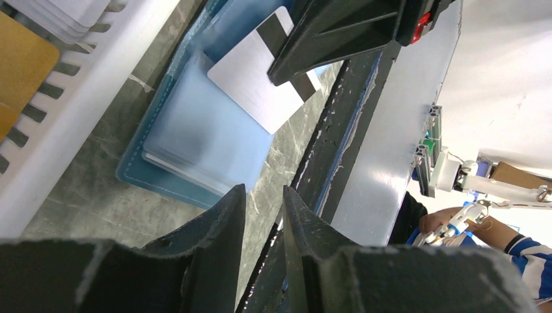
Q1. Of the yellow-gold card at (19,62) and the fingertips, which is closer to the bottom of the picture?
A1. The fingertips are nearer the bottom of the picture than the yellow-gold card at (19,62).

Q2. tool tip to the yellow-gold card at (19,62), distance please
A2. The fingertips are 4.3 inches from the yellow-gold card at (19,62).

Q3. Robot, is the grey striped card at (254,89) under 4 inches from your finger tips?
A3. yep

